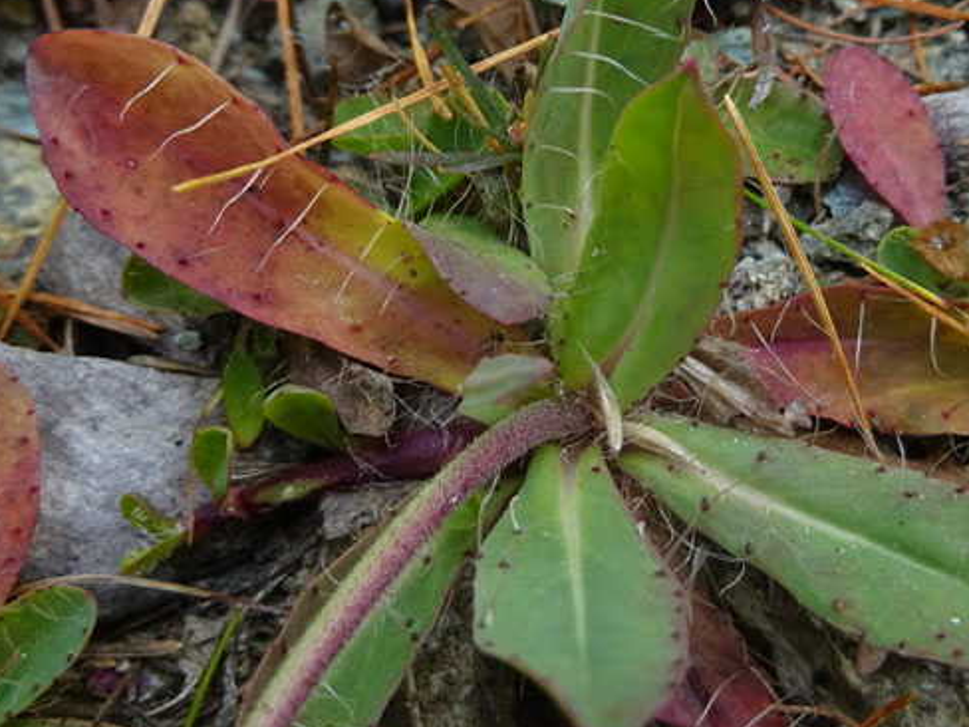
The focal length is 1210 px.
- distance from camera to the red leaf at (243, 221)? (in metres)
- Maybe 0.085 m.
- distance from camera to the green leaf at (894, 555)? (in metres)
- Maybe 0.075 m.
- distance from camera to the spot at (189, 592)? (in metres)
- Maybe 0.086 m.
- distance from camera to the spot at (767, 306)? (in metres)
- Maybe 0.091 m.
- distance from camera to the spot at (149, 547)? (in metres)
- Maybe 0.086 m.
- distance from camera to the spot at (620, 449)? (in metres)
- Maybe 0.082 m.
